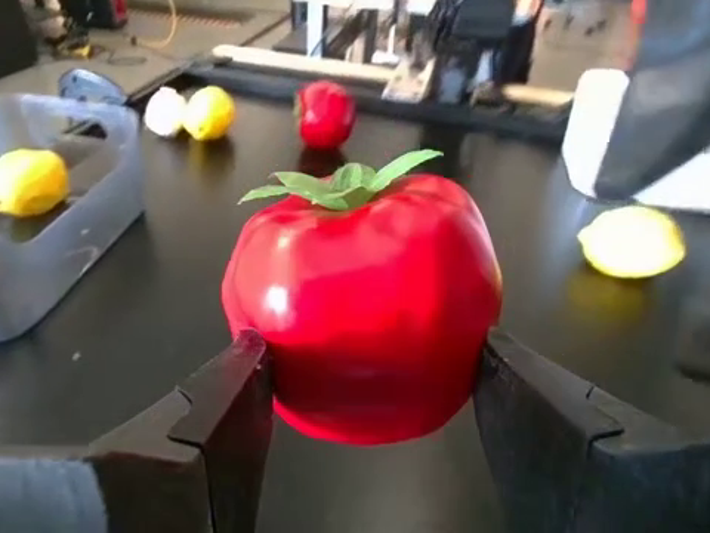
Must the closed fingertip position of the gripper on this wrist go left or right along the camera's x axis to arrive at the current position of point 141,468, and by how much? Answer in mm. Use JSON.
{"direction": "left", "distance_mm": 25}

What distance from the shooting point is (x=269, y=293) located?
0.094 m

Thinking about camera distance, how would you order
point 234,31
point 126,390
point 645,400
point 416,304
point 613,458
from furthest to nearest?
point 234,31 → point 645,400 → point 126,390 → point 416,304 → point 613,458

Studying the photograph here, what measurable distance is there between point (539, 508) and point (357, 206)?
6.5 cm

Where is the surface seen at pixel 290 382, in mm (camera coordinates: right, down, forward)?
(-13, 24, 98)

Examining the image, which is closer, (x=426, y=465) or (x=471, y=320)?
(x=471, y=320)

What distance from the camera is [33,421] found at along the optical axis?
0.240 meters

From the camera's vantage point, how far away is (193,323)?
304mm

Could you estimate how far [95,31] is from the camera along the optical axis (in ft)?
11.728

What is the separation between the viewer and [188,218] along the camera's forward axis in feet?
1.297

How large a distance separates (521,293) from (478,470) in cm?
15.0

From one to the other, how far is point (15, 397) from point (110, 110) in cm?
22.7

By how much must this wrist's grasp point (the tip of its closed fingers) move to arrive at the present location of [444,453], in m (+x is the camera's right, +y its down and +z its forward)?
(0.042, 0.077, 0.140)

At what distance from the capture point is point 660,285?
1.236 feet

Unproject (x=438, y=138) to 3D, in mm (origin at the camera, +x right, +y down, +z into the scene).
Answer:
(95, -146, 555)

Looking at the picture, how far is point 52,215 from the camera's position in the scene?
37.8 centimetres

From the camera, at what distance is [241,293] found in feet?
0.333

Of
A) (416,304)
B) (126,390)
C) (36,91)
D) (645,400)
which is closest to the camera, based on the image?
(416,304)

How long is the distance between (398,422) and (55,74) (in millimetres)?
3668

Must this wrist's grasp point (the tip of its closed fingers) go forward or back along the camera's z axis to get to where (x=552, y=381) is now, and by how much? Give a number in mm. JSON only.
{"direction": "back", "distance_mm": 30}

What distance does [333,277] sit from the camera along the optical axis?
0.297 ft

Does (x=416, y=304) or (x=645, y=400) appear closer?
(x=416, y=304)

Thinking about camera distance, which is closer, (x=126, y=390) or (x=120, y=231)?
(x=126, y=390)

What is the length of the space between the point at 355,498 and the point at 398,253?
0.582 feet

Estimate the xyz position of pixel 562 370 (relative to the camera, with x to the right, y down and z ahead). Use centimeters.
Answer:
(3.6, 1.8, 8.4)

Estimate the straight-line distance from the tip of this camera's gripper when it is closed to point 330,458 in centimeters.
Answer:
15.3

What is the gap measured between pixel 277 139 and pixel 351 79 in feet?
0.657
